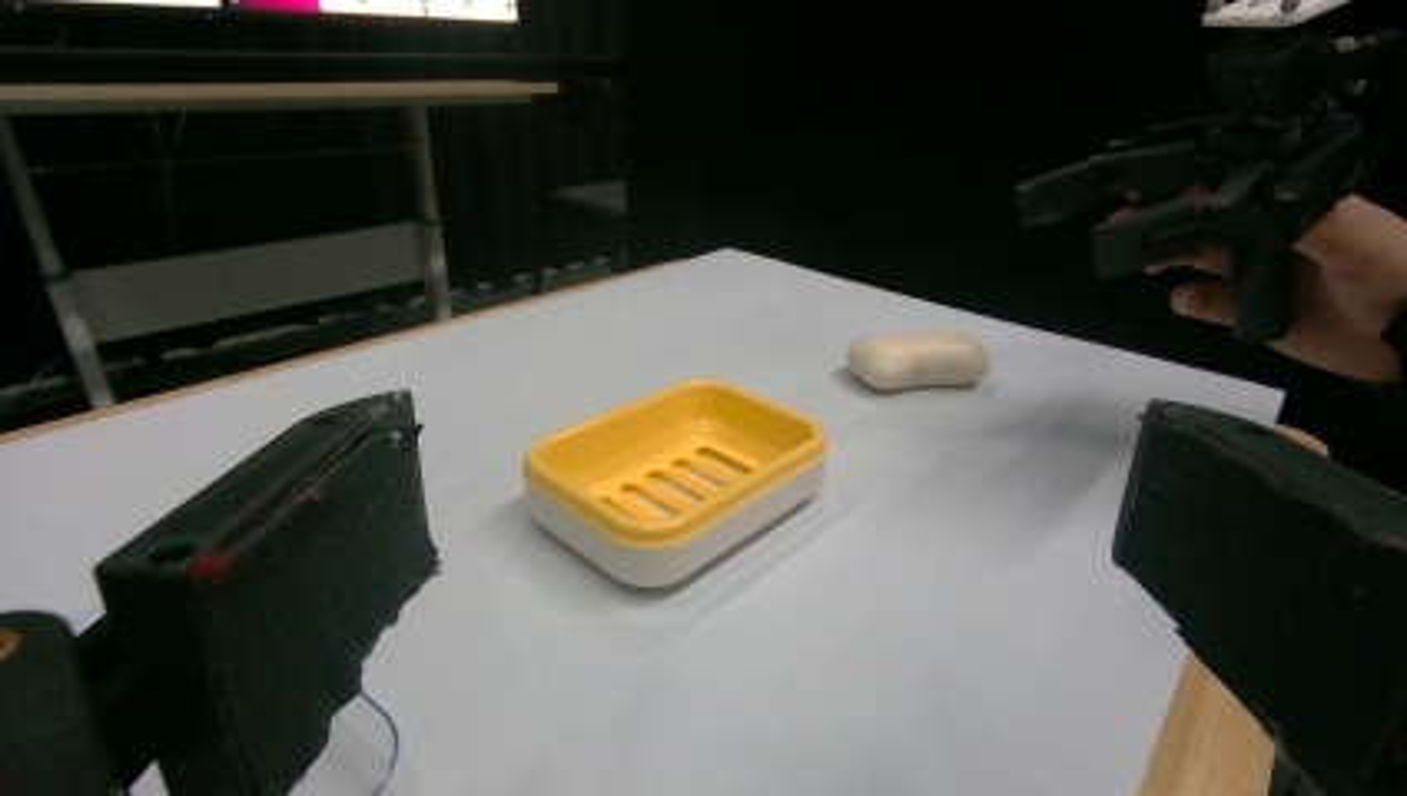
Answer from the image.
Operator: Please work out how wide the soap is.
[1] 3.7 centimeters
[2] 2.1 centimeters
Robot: 1
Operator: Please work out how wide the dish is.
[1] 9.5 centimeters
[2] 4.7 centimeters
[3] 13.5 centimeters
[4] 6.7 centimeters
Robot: 3
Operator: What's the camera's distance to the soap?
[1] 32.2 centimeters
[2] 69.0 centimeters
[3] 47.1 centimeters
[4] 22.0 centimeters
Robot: 3
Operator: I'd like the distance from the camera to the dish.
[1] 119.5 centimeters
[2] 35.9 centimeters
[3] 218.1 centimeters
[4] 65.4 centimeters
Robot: 2
